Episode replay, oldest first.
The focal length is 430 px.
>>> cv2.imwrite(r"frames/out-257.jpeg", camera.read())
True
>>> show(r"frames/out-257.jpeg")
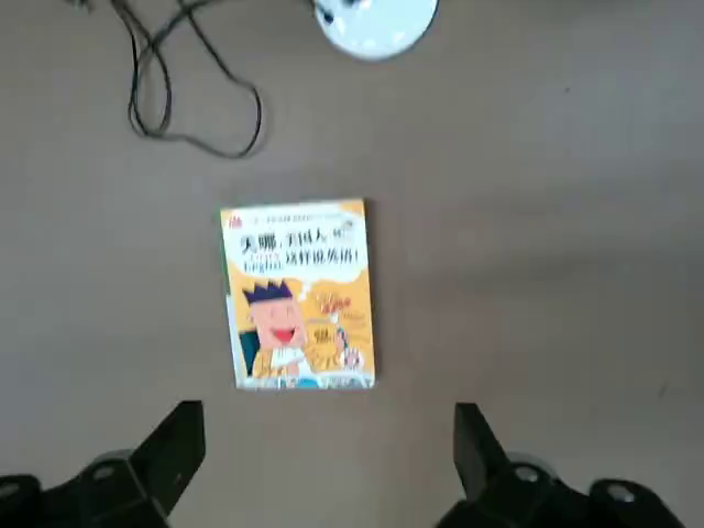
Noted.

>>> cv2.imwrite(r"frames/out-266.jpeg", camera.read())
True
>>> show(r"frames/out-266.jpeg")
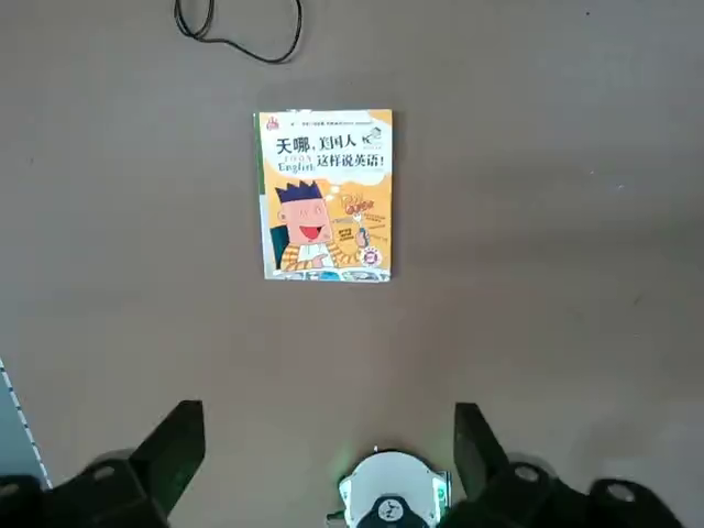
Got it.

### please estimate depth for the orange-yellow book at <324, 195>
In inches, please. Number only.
23.1

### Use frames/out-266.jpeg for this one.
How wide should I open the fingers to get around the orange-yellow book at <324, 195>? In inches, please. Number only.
7.2

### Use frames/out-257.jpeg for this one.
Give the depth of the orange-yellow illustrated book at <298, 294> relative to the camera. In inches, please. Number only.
20.8

